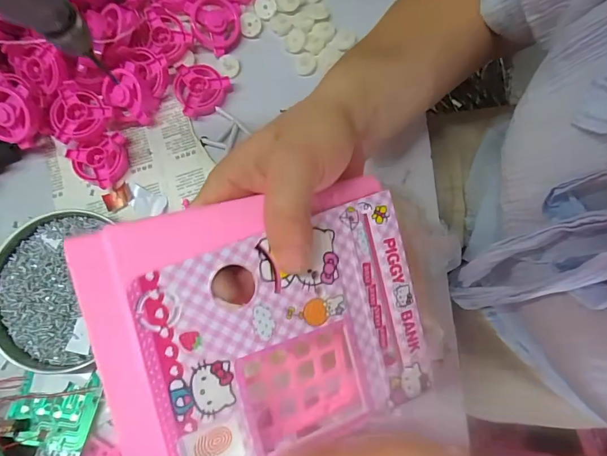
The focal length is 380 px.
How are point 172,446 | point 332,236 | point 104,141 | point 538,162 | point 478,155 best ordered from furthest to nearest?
point 478,155 > point 104,141 > point 538,162 > point 332,236 > point 172,446

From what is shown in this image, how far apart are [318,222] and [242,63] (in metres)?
0.265

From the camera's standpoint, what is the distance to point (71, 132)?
35.3 cm

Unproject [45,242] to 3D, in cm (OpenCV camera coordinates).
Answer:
(-23.3, 1.3, 34.4)

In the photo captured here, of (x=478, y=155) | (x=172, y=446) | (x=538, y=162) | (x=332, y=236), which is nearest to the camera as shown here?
(x=172, y=446)

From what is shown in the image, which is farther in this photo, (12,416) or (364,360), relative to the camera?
(12,416)

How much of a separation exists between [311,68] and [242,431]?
334 mm

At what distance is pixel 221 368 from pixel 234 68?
31.3 cm

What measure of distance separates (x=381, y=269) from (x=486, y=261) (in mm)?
111

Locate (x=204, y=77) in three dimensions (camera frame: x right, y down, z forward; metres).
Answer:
(-0.099, -0.152, 0.383)

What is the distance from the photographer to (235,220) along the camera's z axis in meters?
0.186

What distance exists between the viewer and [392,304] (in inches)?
8.29

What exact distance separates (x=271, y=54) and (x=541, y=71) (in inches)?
9.75

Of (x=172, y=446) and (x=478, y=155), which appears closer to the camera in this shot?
(x=172, y=446)

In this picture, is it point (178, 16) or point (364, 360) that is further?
point (178, 16)

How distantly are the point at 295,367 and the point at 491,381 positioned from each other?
28.4 centimetres

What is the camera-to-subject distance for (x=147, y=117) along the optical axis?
1.214 ft

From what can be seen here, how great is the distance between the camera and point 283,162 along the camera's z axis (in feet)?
0.578

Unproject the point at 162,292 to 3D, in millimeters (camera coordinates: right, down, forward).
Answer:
(-62, 28, 166)

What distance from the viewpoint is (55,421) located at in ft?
1.042

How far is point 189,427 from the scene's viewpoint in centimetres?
16.8

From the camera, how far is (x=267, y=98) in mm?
382

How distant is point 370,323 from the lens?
0.205 m
